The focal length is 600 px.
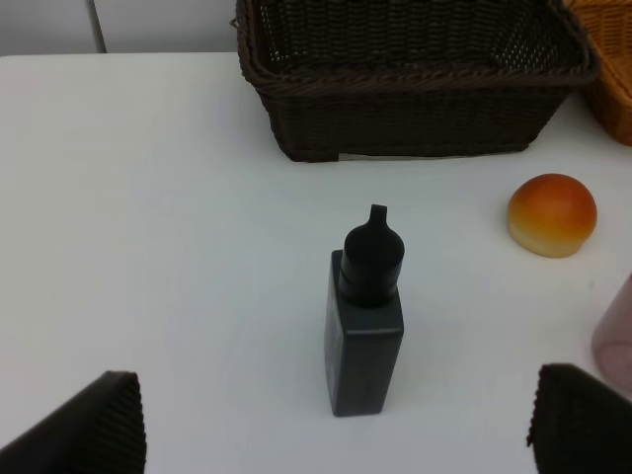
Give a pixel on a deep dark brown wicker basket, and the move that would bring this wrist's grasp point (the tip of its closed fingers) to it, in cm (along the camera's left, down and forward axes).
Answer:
[415,119], offset (-7.4, -13.0, 37.1)

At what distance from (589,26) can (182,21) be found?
428mm

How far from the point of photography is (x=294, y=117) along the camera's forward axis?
0.475 metres

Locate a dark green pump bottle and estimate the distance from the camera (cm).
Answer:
(366, 335), 29.3 cm

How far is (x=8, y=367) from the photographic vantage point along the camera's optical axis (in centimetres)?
39.5

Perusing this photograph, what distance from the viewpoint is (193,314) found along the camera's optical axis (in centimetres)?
42.9

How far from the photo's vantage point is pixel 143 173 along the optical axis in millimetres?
516

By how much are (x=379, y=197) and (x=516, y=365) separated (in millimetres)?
177

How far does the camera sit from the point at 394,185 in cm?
52.3

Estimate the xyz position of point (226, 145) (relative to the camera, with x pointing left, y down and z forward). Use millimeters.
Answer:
(86, -86, 544)

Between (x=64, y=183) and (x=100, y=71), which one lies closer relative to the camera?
(x=64, y=183)

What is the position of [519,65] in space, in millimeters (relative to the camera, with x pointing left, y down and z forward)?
(-194, -172, 591)

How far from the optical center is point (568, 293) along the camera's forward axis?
0.457 meters

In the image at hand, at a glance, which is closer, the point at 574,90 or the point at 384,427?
the point at 384,427

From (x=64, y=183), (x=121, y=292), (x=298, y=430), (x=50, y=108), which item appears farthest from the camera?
(x=50, y=108)

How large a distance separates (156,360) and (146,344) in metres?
0.015

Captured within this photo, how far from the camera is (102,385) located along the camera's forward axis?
0.111m

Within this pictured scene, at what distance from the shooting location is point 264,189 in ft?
1.678

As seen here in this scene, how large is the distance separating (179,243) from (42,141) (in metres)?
0.174
